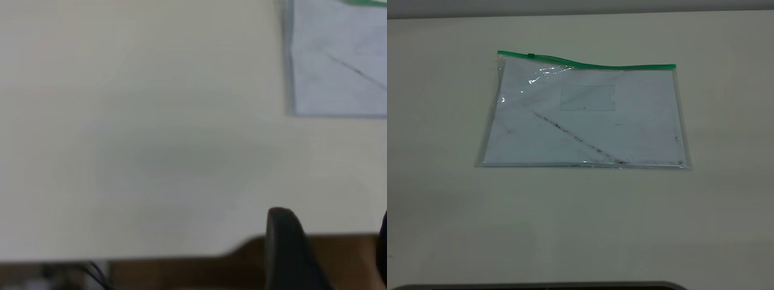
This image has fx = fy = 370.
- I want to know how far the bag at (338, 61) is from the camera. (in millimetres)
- 584 millimetres
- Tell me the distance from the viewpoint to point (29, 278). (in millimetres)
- 995 millimetres
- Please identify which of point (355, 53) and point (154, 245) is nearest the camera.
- point (154, 245)
